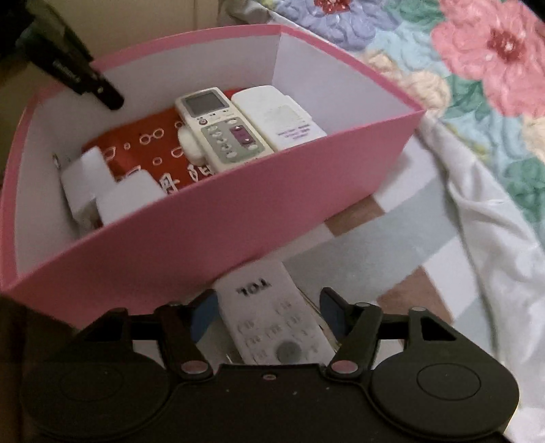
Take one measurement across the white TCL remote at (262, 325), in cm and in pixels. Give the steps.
Physical span ~ 5.5 cm
Edge pixels: (233, 341), (306, 303)
Span in pixels = sqrt((306 - 233)**2 + (341 - 303)**2) = 82 px
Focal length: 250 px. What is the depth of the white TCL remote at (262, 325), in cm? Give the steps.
Distance from the camera = focal length * physical span / span in pixels = 250 * 5.5 / 82 = 16.8 cm
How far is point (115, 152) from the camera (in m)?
0.213
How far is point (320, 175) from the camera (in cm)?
14.2
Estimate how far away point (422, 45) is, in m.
0.165
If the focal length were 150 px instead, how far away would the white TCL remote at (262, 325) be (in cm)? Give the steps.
Distance from the camera = focal length * physical span / span in pixels = 150 * 5.5 / 82 = 10.1 cm
